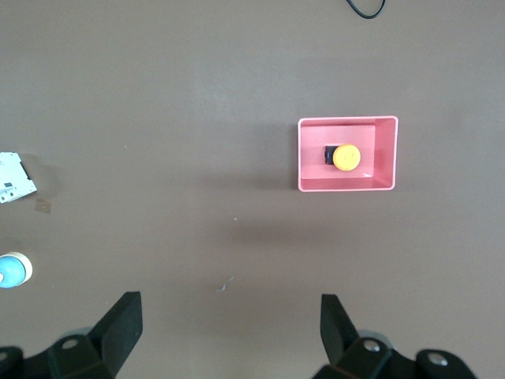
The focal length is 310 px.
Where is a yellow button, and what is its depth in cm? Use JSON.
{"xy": [346, 155], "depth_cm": 43.8}
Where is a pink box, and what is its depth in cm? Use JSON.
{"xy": [372, 134], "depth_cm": 50.5}
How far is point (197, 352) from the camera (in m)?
0.595
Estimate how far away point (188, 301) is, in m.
0.576
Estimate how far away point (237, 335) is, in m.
0.585
